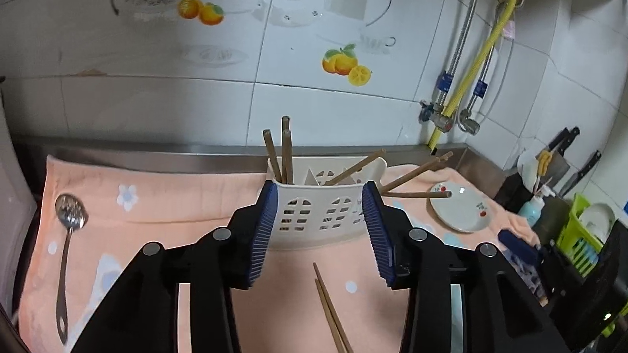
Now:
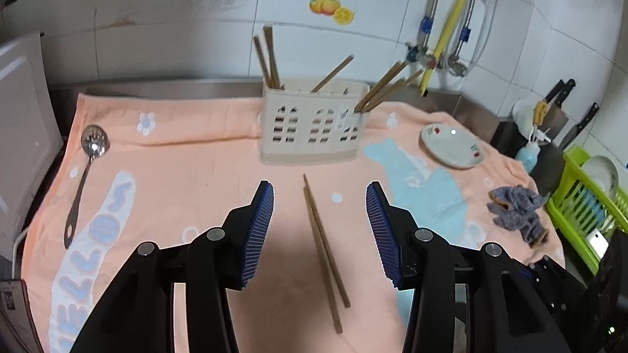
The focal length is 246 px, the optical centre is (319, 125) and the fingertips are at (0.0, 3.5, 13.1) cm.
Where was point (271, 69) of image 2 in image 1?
[283, 165]
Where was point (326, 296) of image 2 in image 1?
out of view
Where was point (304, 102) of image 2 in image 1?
[319, 194]
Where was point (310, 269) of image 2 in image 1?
out of view
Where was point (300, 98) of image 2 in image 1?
[315, 191]
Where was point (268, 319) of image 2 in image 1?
out of view
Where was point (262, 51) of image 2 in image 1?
[273, 145]
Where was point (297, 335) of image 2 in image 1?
out of view
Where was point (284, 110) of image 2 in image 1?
[295, 204]
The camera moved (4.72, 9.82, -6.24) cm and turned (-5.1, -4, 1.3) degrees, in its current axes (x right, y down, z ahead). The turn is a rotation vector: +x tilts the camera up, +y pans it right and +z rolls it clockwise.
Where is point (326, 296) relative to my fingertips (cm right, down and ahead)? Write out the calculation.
Match in image 1: out of view, so can't triangulate
Depth ≈ 23.8 cm
Right of the camera ≈ 0.9 cm
Down from the camera ≈ 20.1 cm
From the fingertips = (right, down, depth) − fingertips = (0.9, 20.1, 23.8) − (0.0, 3.5, 13.1) = (0.9, 16.6, 10.7) cm
Between the fingers? no
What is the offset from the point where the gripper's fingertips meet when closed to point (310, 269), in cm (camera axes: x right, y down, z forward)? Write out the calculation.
Match in image 1: out of view, so can't triangulate
Depth ≈ 26.8 cm
Right of the camera ≈ -1.1 cm
Down from the camera ≈ 17.9 cm
From the fingertips = (right, down, depth) − fingertips = (-1.1, 17.9, 26.8) − (0.0, 3.5, 13.1) = (-1.1, 14.4, 13.7) cm
Between the fingers? no
